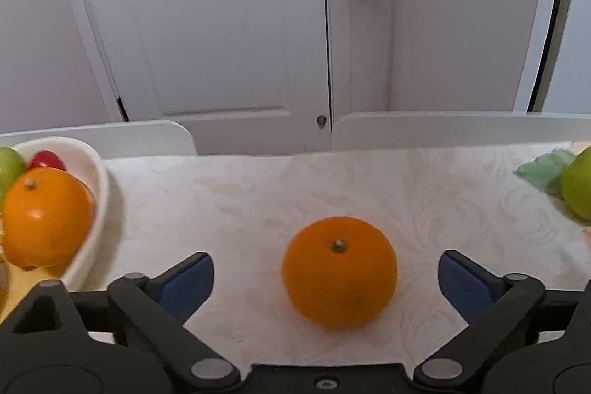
- For the orange at pixel (339, 264) to reach the white bowl at pixel (81, 158), which depth direction relative to the camera is needed: farther or closer?
- farther
- Horizontally in the image, is the white bowl at pixel (81, 158) on the left or the right of the orange at pixel (339, 264)?
- left
- with the white bowl at pixel (81, 158) as reference, is the orange at pixel (339, 264) up or down in the image
- down
- Would the gripper, opening to 29 mm, be too small for the orange at pixel (339, 264)?
- yep
